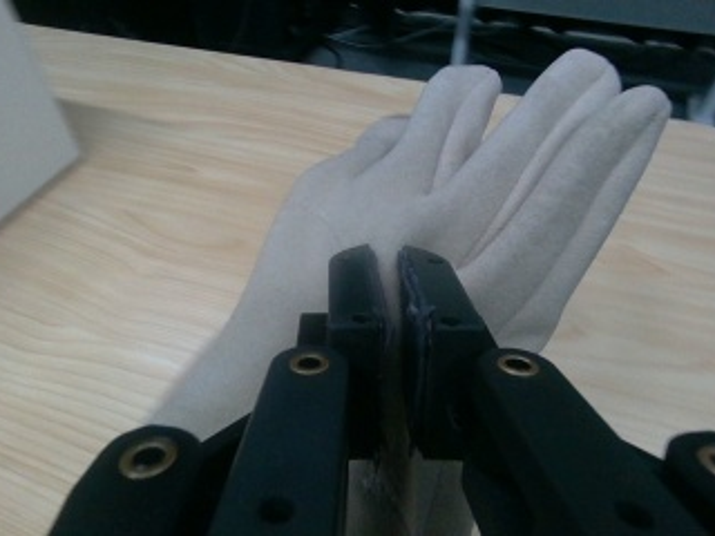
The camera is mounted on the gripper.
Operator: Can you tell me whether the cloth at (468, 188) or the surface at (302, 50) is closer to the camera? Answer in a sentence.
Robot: The cloth at (468, 188) is nearer the lens.
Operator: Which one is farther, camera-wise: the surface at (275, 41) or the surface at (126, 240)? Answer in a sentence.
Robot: The surface at (275, 41) is farther.
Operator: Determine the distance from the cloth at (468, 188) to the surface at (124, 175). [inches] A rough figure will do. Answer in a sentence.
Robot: I get 13 inches.
